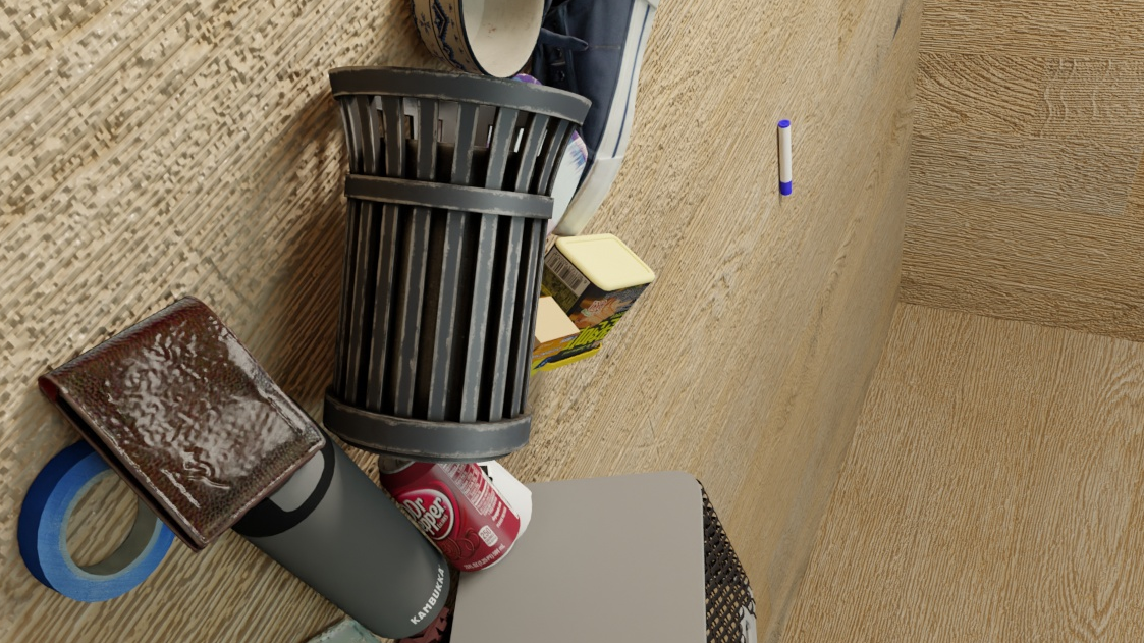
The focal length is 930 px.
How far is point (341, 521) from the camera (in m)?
0.60
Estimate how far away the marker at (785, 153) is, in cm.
155.7
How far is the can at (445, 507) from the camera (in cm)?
70.2
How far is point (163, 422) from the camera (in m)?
0.49
